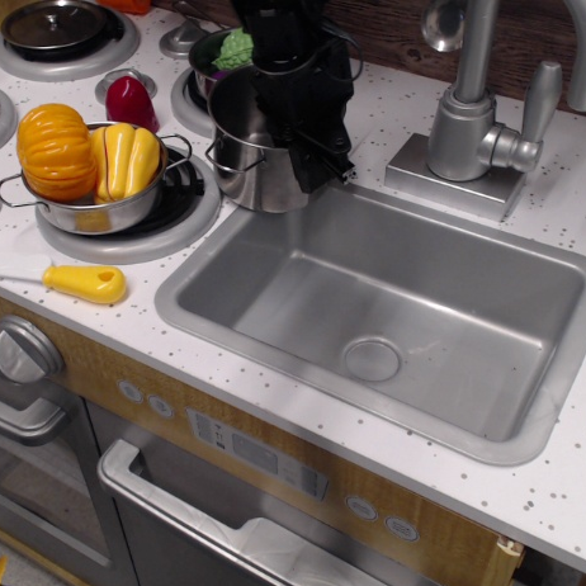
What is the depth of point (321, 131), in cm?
46.5
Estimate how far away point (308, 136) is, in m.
0.466
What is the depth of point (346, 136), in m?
0.460
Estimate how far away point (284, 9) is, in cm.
40.8
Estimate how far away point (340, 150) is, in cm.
45.5
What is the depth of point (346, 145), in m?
0.456
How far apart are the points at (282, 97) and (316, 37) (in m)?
0.039
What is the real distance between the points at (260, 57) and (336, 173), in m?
0.083
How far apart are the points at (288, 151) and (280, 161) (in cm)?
1.1
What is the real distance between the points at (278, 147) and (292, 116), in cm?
4.7
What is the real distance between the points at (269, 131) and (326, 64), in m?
0.071
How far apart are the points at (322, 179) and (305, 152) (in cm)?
4.7
